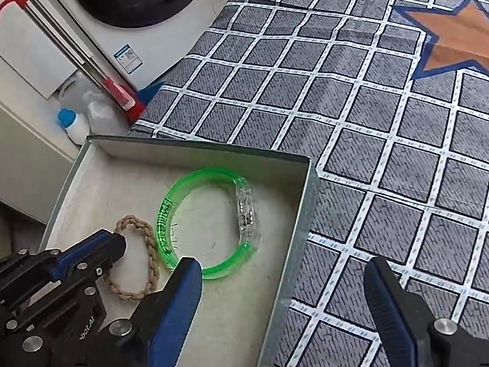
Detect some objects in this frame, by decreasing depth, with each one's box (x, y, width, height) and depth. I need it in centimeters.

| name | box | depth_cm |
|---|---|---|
| white bottle | [57, 108, 33, 38] | 89.5 |
| brown braided bracelet | [106, 215, 53, 85] | 22.6 |
| green bracelet | [155, 168, 103, 112] | 20.0 |

